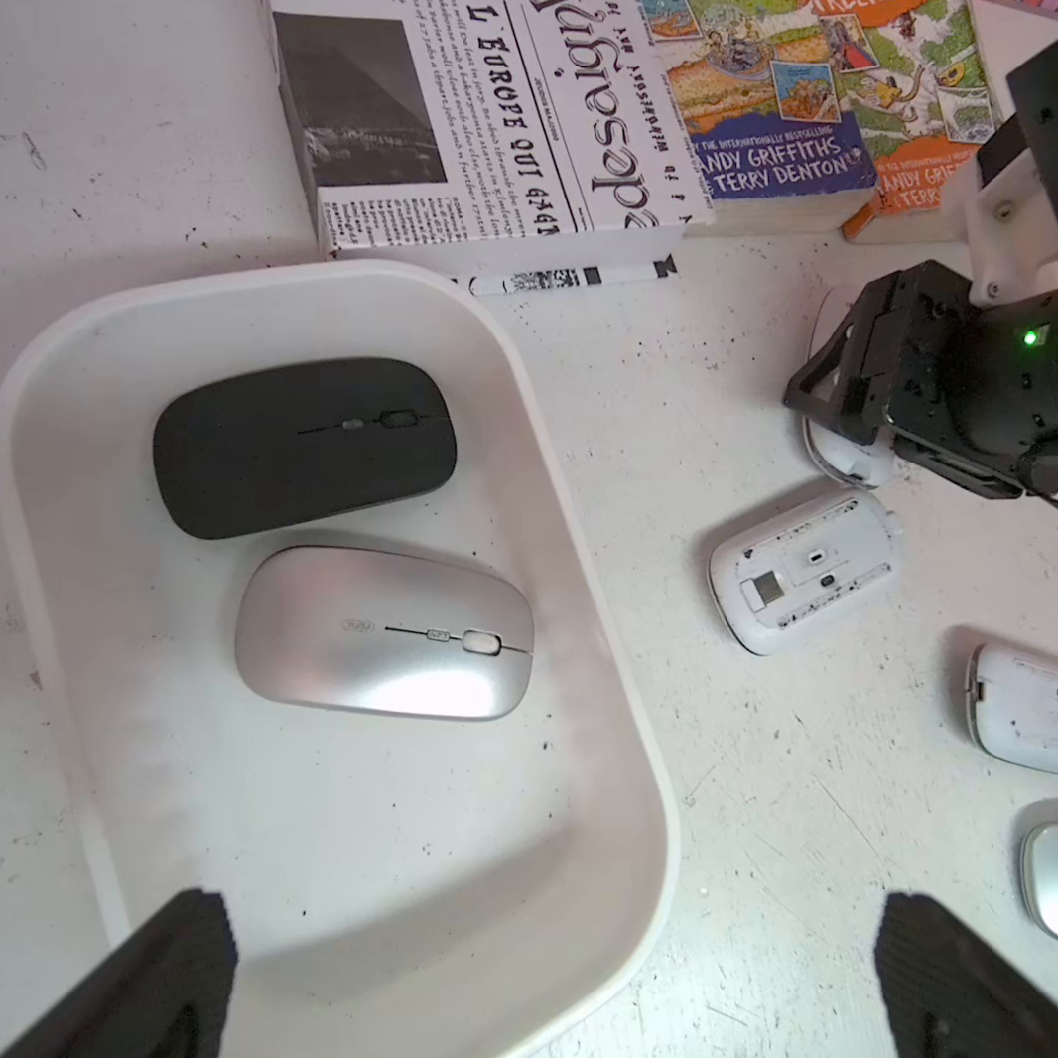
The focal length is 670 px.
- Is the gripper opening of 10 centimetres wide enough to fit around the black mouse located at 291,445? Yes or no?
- yes
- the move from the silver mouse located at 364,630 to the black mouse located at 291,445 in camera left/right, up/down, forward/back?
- left 3.1 centimetres; up 6.6 centimetres; forward 1.0 centimetres
